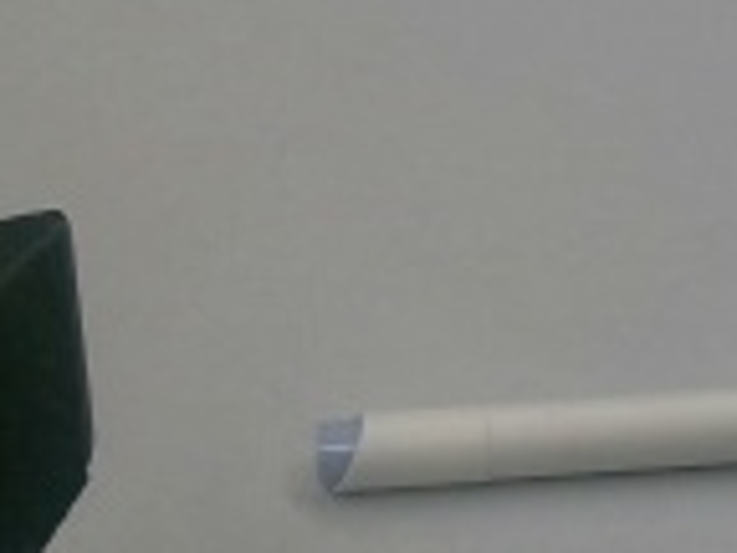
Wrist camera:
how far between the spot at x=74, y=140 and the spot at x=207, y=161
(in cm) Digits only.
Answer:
4
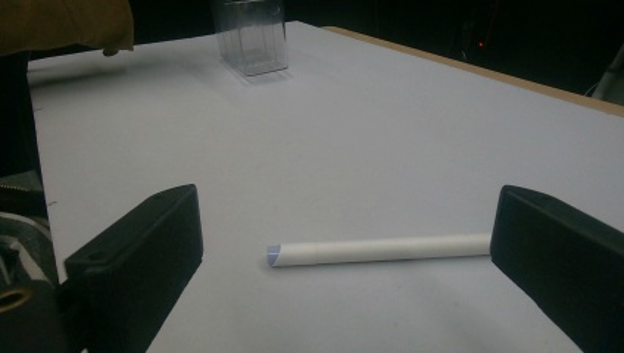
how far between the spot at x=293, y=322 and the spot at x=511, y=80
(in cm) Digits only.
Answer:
51
